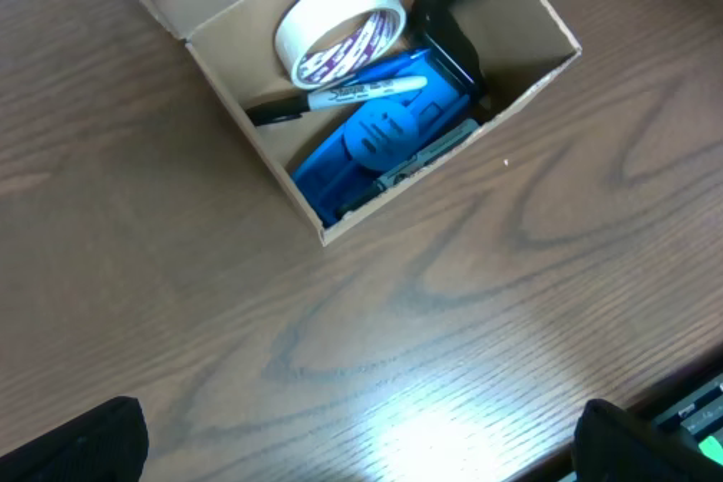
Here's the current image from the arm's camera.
from the fingertips to the tape roll, what's the x, y, z offset in cm? axes are x forward, y right, z up.
=> (23.3, -1.4, 17.6)
